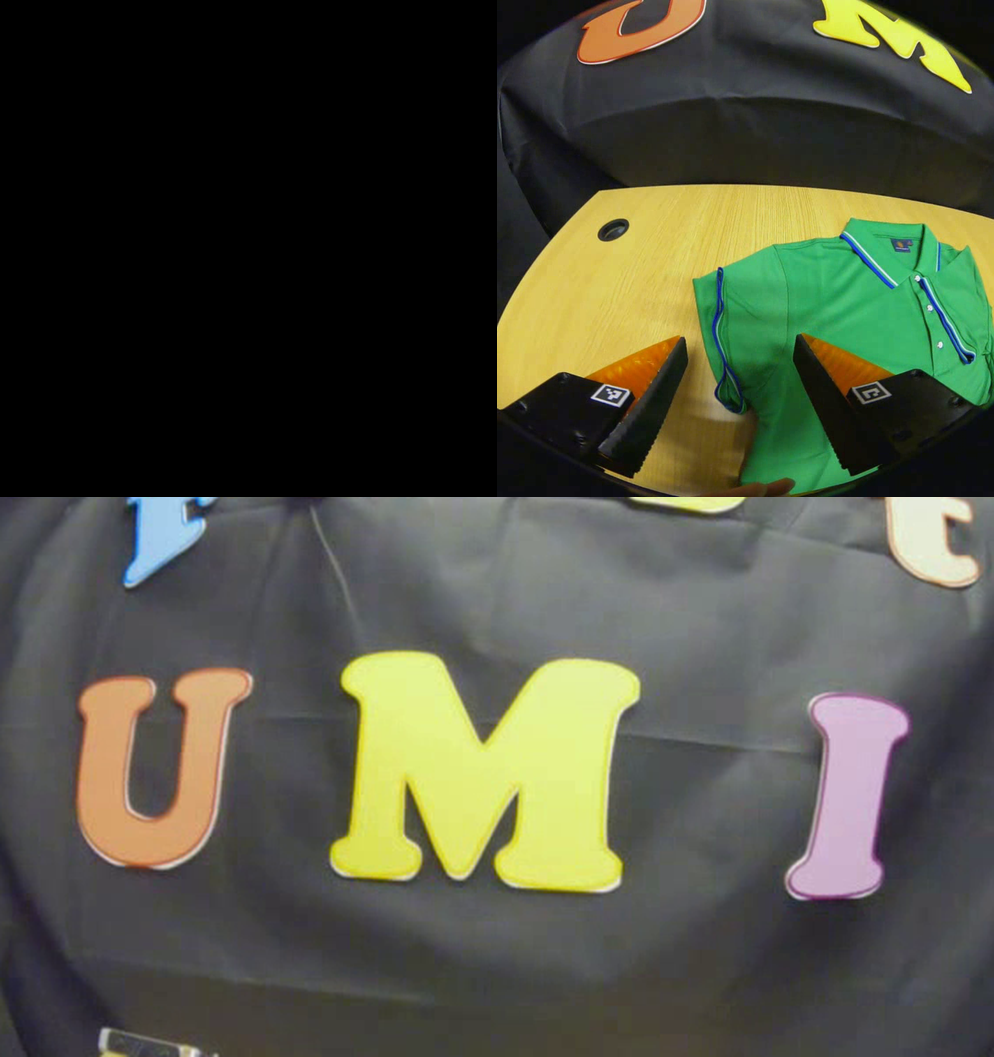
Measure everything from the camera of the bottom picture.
Pixel (758,504) appears at a camera distance of 68.4 cm.
The straight-line distance between pixel (795,1022) and pixel (872,597) is 72.2 cm.
The estimated depth of pixel (526,841) from the camera is 67.4 cm.
The direct distance between pixel (814,538) and pixel (245,764) works out to 85.5 cm.
As the crow flies, pixel (787,547) to pixel (526,841) is 59.4 cm.
From the look of it, pixel (245,764) is 70.6 cm from the camera.
The camera's distance to pixel (872,597) comes out to 65.3 cm.
